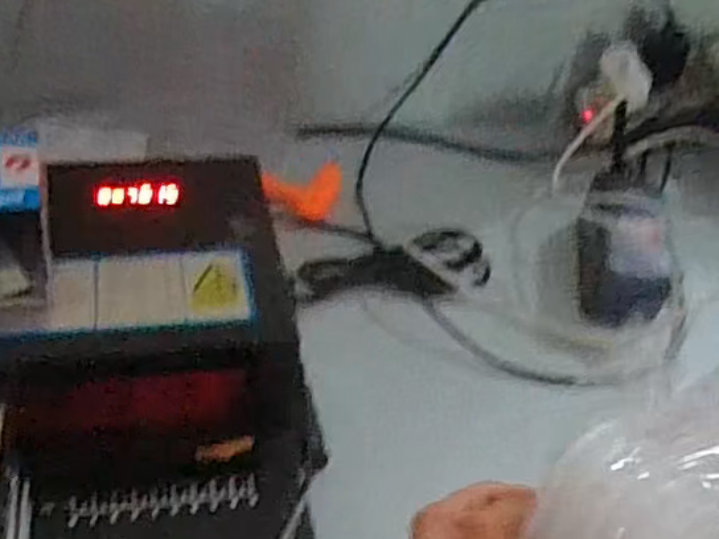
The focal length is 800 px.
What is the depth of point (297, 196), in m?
0.64
